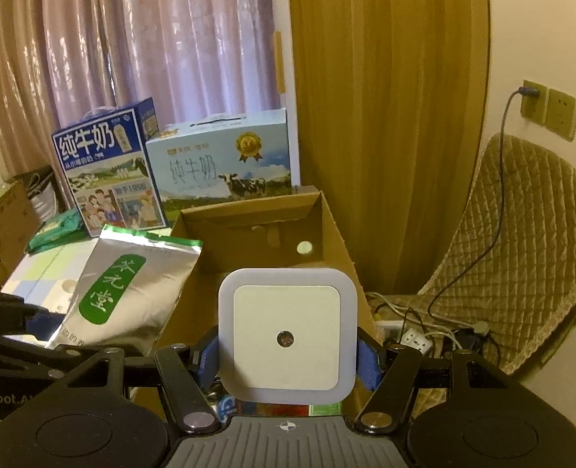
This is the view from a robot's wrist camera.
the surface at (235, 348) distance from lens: 11.6 cm.
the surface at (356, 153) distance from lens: 69.8 cm.
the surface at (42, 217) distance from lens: 124.0 cm.
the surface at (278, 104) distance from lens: 135.7 cm.
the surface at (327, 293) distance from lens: 11.8 cm.
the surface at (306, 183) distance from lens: 73.9 cm.
